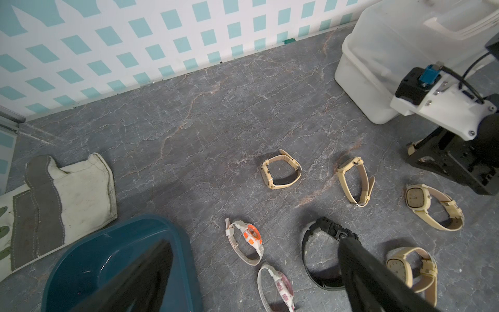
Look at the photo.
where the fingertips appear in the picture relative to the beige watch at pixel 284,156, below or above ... below
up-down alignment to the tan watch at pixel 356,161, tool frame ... down by 0.050 m
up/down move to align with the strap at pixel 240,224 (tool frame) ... down by 0.121 m
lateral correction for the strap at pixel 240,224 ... left by 0.018 m
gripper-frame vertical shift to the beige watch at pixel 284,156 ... down by 0.056 m
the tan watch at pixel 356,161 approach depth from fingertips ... 0.175 m
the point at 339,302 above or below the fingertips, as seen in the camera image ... below
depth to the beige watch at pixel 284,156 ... 0.302 m
